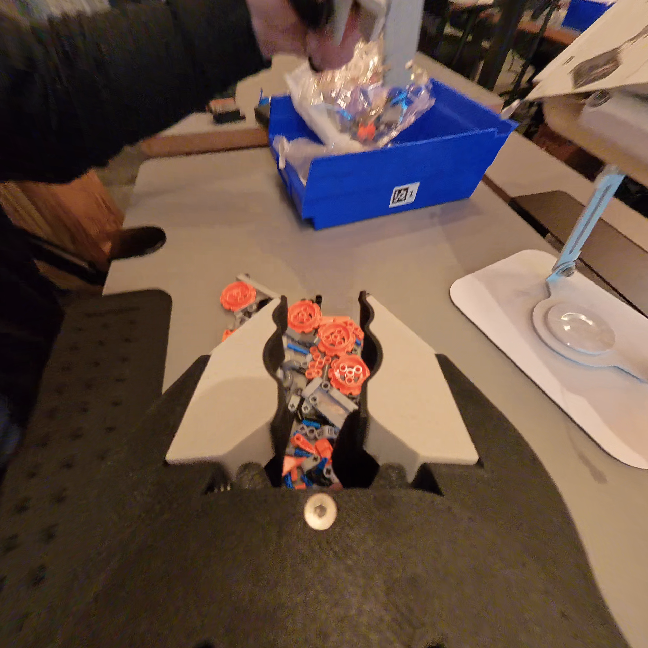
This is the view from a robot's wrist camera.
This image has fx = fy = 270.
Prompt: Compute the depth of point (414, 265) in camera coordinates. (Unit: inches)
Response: Maybe 13.9 in.

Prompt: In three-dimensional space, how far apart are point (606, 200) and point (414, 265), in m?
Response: ~0.177 m

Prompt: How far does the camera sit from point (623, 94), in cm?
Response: Roughly 18.1 cm.

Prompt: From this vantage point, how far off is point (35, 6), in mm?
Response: Roughly 2590 mm from the viewpoint.

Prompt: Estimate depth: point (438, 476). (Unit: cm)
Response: I'd estimate 5.9 cm.

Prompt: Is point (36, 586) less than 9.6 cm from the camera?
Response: No

